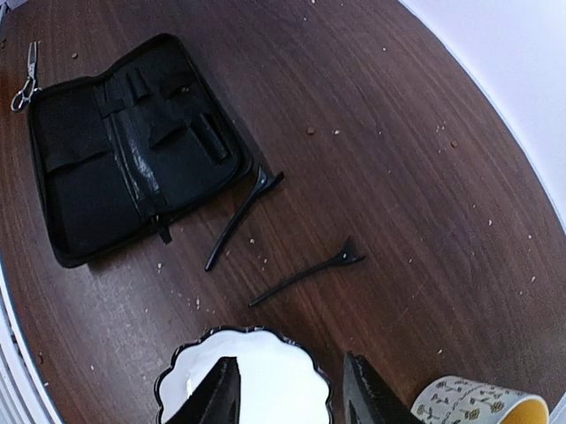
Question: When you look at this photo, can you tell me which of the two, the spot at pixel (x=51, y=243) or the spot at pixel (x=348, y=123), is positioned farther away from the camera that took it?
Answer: The spot at pixel (x=348, y=123).

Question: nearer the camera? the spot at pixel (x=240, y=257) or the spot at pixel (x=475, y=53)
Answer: The spot at pixel (x=240, y=257).

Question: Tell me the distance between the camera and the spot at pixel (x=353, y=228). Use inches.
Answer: 11.5 in.

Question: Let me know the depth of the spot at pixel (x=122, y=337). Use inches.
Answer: 9.1 in.

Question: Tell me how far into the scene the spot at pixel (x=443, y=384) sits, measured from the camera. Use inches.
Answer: 9.1 in.

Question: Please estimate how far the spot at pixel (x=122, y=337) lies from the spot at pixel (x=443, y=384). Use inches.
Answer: 12.2 in.

